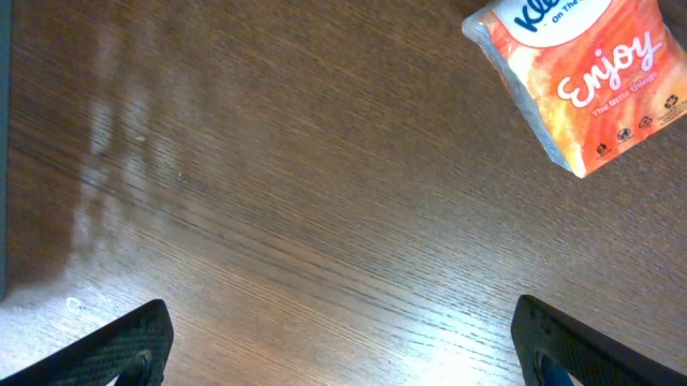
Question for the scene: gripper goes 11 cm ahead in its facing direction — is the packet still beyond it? no
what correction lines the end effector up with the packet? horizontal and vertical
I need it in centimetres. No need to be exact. right by 8 cm, up by 6 cm
